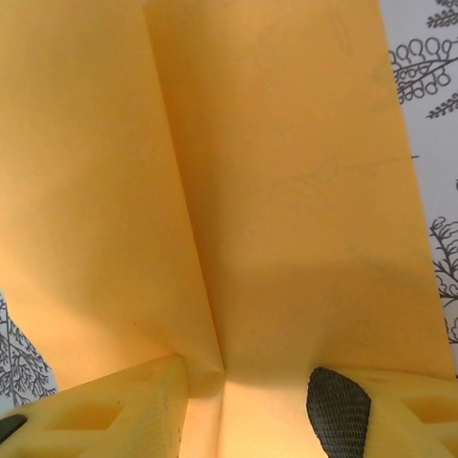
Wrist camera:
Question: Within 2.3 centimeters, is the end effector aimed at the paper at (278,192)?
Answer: No

